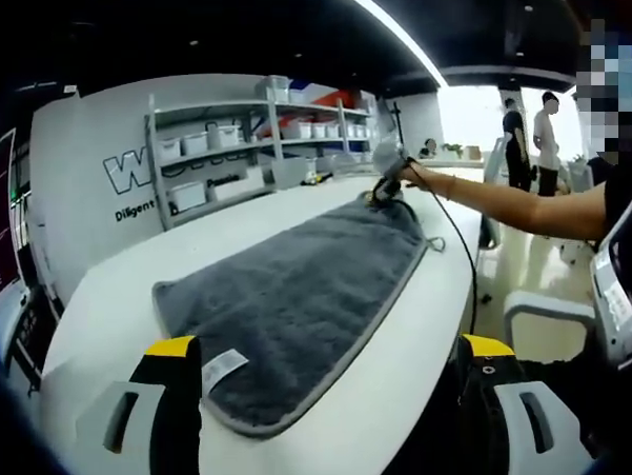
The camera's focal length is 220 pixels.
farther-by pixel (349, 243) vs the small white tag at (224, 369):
0.238 meters
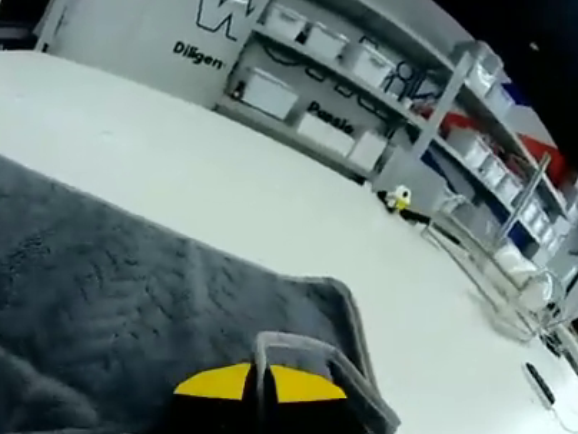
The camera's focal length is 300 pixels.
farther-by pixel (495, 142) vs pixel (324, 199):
2.198 meters
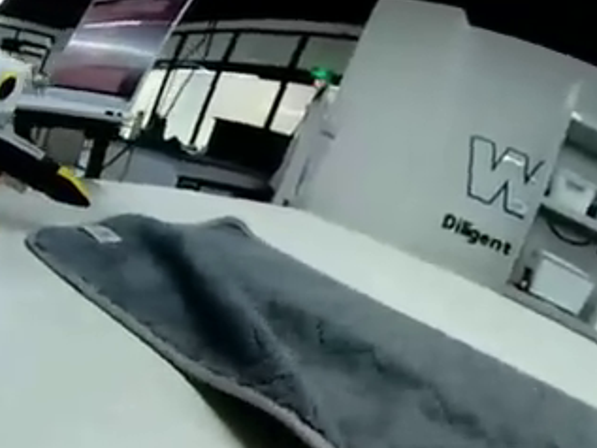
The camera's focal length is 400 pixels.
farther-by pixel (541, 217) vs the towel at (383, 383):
2.147 meters
